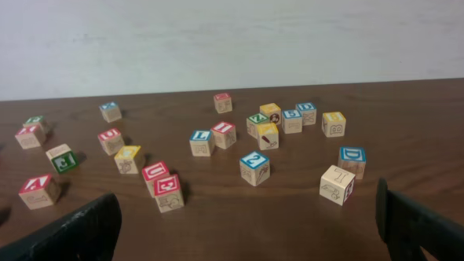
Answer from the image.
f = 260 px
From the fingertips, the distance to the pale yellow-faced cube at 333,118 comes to 14.2 inches.
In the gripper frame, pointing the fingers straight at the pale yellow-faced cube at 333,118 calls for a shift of 5.6 inches right and 3.8 inches down.
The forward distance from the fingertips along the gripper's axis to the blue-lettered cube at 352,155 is 8.4 inches.
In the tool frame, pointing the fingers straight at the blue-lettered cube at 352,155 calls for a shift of 5.4 inches right and 4.1 inches down.
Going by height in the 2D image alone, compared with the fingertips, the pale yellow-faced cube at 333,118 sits higher.
